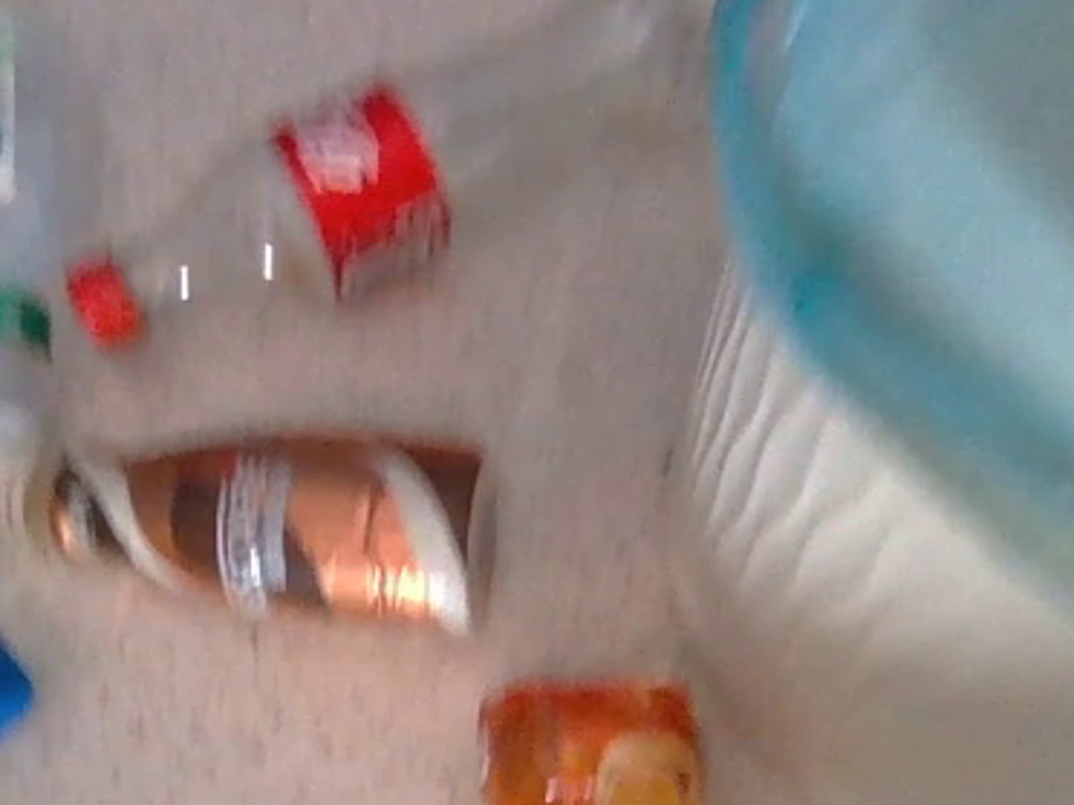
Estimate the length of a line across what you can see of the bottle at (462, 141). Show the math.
True span ≈ 23.2 cm
Edges: (78, 316), (690, 38)
Apparent span = √((690 - 78)² + (316 - 38)²) = 672 px
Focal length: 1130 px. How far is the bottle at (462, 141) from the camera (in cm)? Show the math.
Distance from the camera = focal length · true span / apparent span = 1130 · 23.2 / 672 = 39.0 cm
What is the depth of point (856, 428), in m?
0.16
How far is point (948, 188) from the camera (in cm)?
12.3
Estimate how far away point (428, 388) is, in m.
0.40
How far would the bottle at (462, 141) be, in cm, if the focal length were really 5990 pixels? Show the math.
Distance from the camera = focal length · true span / apparent span = 5990 · 23.2 / 672 = 206.8 cm
